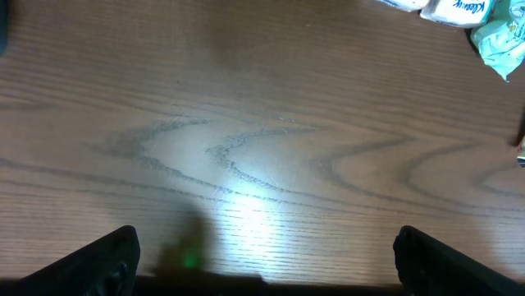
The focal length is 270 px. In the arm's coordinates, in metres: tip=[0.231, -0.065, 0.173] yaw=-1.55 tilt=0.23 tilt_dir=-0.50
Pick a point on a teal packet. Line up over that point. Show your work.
Teal packet: pixel (498, 38)
Going straight down, the gripper lands at: (242, 136)
Offset right in the picture ≈ 0.237 m
Offset up in the picture ≈ 0.096 m
Picture right, in the arm's axes = (cos(yaw), sin(yaw)) = (cos(-1.55), sin(-1.55)) = (0.021, -1.000)
Picture up, in the arm's axes = (-sin(yaw), cos(yaw)) = (1.000, 0.021)
Move = offset right × picture right + offset up × picture up = 0.237 × (0.021, -1.000) + 0.096 × (1.000, 0.021) = (0.101, -0.235) m
Goal = tip + move = (0.231, -0.065) + (0.101, -0.235) = (0.332, -0.300) m
Length of the move = √(0.101² + (-0.235)²) = 0.256 m
Already lined up (within 0.02 m)? 0.256 ≥ 0.02, so no
